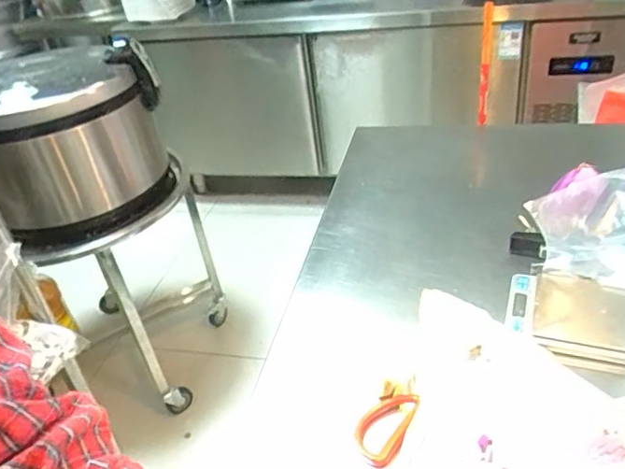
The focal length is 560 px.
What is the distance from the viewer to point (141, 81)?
1324mm

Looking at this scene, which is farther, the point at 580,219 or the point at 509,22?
the point at 509,22

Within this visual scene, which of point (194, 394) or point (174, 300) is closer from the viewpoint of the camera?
point (194, 394)

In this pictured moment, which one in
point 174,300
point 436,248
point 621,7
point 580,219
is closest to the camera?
point 580,219

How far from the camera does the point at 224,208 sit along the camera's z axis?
2.618m

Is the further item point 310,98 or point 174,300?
point 310,98

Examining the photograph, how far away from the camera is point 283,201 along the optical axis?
8.280 feet

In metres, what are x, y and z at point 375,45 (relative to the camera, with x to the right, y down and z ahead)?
(0.208, -0.628, 1.858)

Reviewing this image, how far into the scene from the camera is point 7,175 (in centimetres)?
123.4

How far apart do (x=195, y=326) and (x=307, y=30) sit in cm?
105.6

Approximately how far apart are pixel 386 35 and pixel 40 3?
161.5 cm

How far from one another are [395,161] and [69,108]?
0.734 metres

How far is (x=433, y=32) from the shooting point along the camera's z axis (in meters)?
1.778

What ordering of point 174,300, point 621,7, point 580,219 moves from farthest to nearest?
1. point 174,300
2. point 621,7
3. point 580,219

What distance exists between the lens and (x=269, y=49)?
2.060 metres

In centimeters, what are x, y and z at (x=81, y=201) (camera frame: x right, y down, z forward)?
(-54.3, -7.8, 132.2)

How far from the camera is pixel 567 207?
2.211ft

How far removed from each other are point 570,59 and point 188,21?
4.583ft

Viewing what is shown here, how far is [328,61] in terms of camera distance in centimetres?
199.7

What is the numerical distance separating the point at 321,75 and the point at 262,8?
0.308 m

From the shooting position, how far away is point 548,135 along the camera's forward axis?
1.017 m

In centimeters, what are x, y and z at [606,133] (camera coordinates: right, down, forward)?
(52.0, -17.9, 98.7)

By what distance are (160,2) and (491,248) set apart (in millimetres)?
1752
